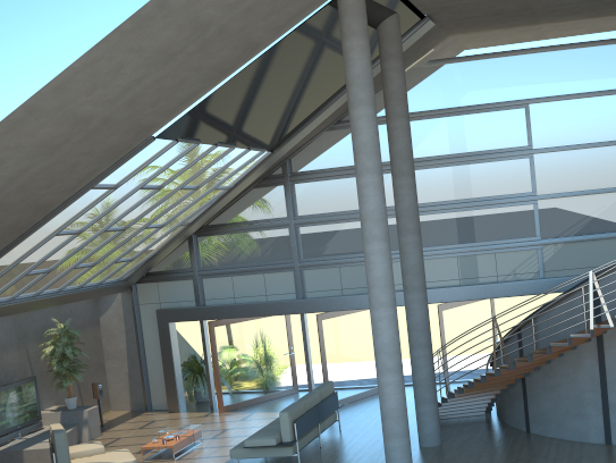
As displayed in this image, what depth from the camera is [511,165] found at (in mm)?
19528

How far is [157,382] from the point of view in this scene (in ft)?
74.5

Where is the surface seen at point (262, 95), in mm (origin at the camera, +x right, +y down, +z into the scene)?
(-683, -2081, 15897)

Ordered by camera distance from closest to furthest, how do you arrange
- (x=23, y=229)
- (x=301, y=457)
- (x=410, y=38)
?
(x=23, y=229) → (x=301, y=457) → (x=410, y=38)

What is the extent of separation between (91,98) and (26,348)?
965 centimetres

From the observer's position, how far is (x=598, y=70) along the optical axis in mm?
19185

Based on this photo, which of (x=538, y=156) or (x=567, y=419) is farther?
(x=538, y=156)

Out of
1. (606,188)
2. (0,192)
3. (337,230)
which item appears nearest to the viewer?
(0,192)

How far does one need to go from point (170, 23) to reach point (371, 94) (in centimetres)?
331

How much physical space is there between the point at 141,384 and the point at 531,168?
9.95 meters

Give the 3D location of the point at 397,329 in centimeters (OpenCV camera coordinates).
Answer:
(124, 136, 1392)

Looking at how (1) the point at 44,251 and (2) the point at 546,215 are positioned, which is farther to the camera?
(2) the point at 546,215

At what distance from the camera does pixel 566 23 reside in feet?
63.3

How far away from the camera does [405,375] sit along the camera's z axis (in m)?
23.4

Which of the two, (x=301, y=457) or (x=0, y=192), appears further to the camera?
(x=301, y=457)

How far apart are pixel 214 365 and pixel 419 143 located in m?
6.34

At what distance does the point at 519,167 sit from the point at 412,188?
425cm

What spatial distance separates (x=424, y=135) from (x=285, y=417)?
22.7 feet

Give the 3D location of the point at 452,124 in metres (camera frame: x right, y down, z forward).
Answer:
(2.83, -2.11, 19.78)

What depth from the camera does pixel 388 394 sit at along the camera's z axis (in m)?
13.8

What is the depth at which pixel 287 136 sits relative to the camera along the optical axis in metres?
19.1

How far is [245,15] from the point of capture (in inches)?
498

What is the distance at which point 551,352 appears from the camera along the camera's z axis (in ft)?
45.9
